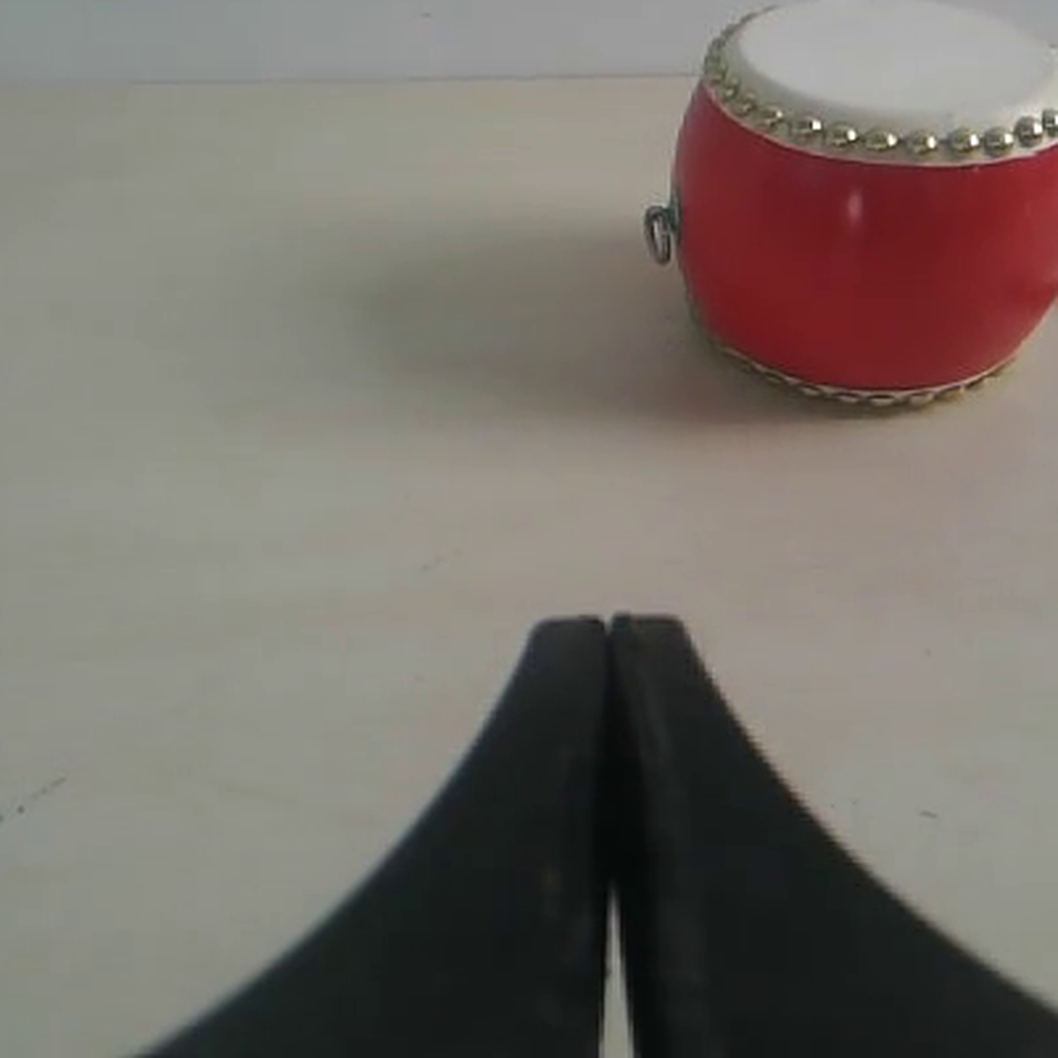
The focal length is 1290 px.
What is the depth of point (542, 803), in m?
0.084
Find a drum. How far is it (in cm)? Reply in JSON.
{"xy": [871, 225], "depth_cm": 38.8}
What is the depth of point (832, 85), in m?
0.397
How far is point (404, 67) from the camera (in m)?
0.662
